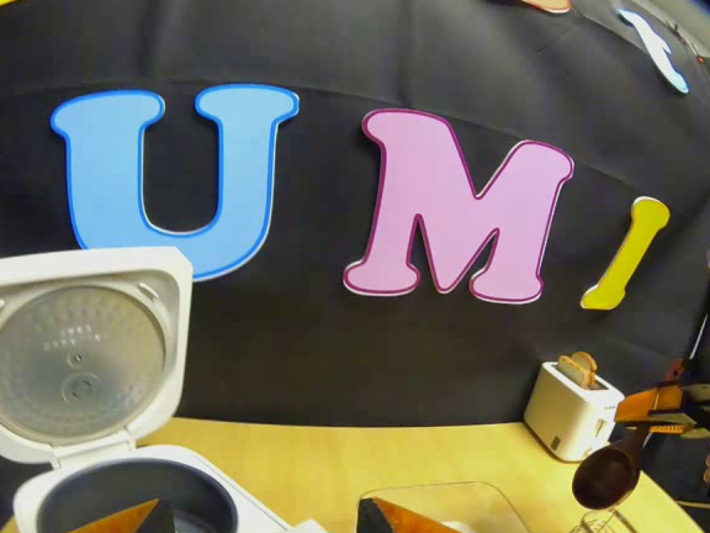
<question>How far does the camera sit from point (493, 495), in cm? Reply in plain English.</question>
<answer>Point (493, 495) lies at roughly 50.5 centimeters from the camera.</answer>
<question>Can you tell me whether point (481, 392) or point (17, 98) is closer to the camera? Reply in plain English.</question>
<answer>In the depth comparison of point (481, 392) and point (17, 98), the closer one is point (17, 98).</answer>
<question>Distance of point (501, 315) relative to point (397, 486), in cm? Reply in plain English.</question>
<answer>The actual distance between point (397, 486) and point (501, 315) is close to 35.9 centimeters.</answer>
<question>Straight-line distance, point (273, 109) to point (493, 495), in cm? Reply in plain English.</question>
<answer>Point (273, 109) and point (493, 495) sit about 70.9 centimeters from each other.</answer>
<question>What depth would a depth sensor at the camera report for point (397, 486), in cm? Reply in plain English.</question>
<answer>The depth of point (397, 486) is 53.8 centimeters.</answer>
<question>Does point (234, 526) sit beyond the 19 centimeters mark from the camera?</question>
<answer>yep</answer>
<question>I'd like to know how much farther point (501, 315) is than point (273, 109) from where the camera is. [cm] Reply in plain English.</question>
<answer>Measured from the camera, point (501, 315) sits behind point (273, 109) by 16.7 centimeters.</answer>
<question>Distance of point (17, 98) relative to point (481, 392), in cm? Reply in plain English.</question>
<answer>The distance separating point (481, 392) and point (17, 98) is roughly 96.8 centimeters.</answer>
